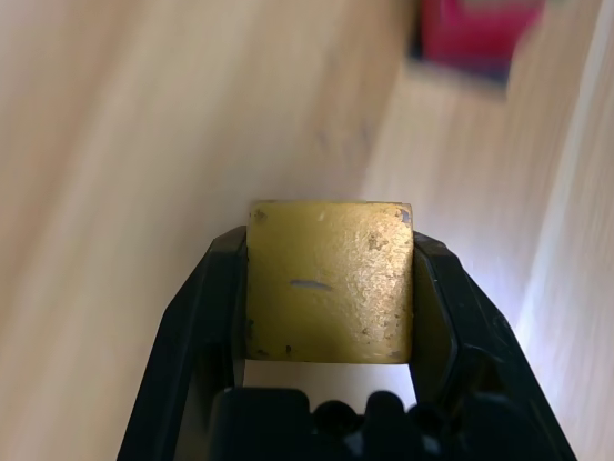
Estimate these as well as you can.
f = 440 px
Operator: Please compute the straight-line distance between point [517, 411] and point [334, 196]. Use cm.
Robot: Looks like 13.4 centimetres.
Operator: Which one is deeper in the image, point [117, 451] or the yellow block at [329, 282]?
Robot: Looks like point [117, 451].
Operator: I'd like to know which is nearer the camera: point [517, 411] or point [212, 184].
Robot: Looks like point [517, 411].
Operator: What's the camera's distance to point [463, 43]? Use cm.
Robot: About 18.8 centimetres from the camera.
